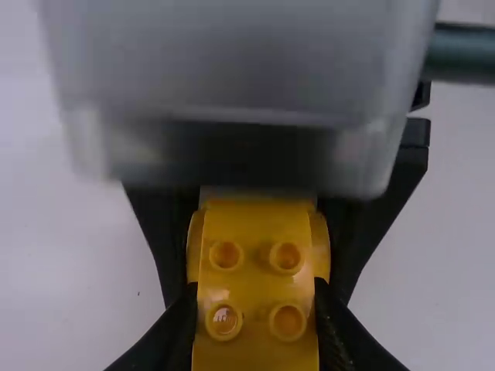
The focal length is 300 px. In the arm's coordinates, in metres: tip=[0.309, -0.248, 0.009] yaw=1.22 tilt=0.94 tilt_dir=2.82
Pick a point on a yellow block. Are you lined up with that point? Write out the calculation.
Yellow block: pixel (258, 250)
Going straight down, the gripper lands at: (255, 297)
Gap right in the picture: about 0.001 m
Gap up in the picture: about 0.011 m
Picture right, in the arm's axes = (cos(yaw), sin(yaw)) = (cos(1.22), sin(1.22)) = (0.344, 0.939)
Picture up, in the arm's axes = (-sin(yaw), cos(yaw)) = (-0.939, 0.344)
Move = gap right * picture right + gap up * picture up = 0.001 * (0.344, 0.939) + 0.011 * (-0.939, 0.344) = (-0.010, 0.005) m
Target = tip + move = (0.309, -0.248) + (-0.010, 0.005) = (0.299, -0.243) m
Length of the move = sqrt((-0.010)^2 + 0.005^2) = 0.011 m
Lined up (within 0.02 m)? 0.011 < 0.02, so yes
